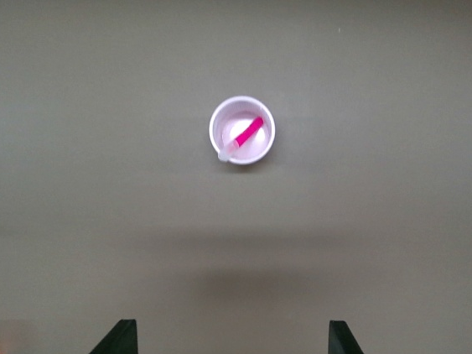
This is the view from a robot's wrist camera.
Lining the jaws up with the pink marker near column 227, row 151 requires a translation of 2.6 centimetres to the left and 10.9 centimetres up.
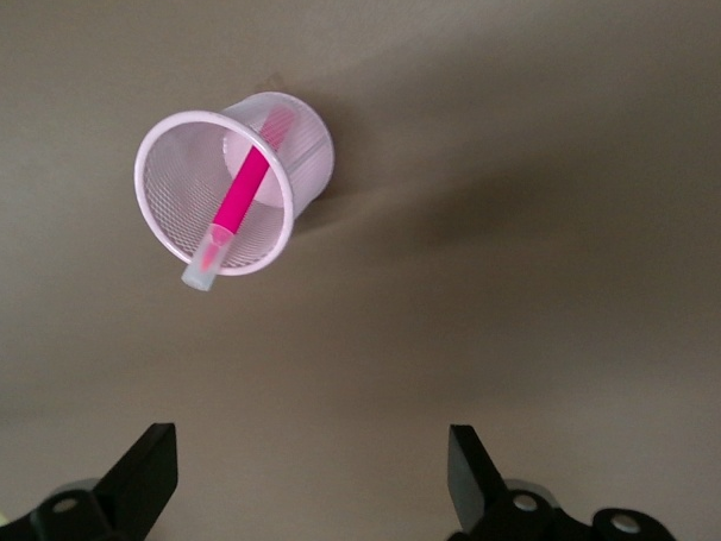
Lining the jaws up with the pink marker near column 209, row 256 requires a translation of 6.2 centimetres to the left and 5.7 centimetres up.
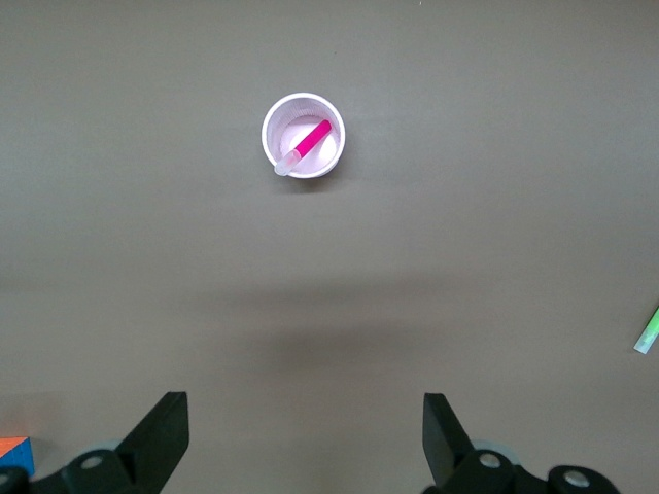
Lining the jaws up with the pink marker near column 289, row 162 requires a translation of 3.6 centimetres to the left and 13.4 centimetres up.
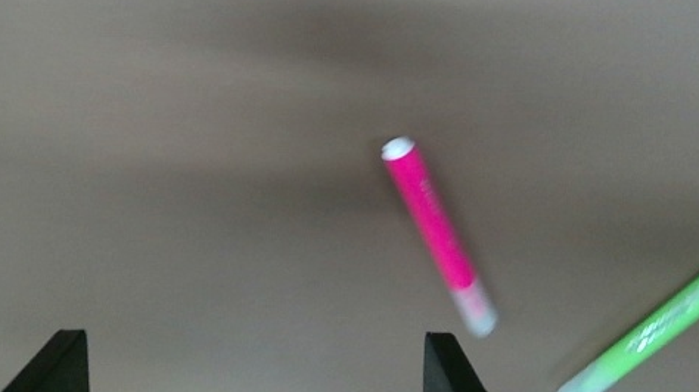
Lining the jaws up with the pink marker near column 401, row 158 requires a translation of 6.7 centimetres to the right and 3.5 centimetres up.
